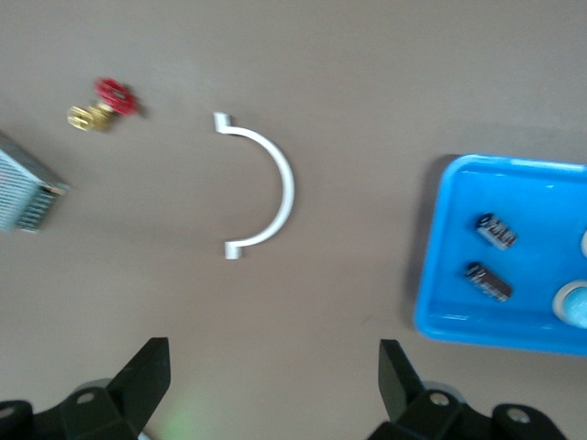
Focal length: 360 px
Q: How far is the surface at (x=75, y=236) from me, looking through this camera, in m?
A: approximately 0.528 meters
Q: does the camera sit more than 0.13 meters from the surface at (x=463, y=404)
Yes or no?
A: no
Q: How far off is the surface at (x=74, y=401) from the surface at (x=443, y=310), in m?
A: approximately 0.516 meters
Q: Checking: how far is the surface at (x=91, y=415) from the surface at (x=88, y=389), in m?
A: approximately 0.015 meters
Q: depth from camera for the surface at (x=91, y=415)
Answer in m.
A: approximately 0.096 meters
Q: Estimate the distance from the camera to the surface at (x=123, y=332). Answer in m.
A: approximately 0.563 meters
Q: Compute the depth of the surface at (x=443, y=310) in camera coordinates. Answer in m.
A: approximately 0.527 meters
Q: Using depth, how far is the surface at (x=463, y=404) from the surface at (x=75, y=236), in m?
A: approximately 0.570 meters
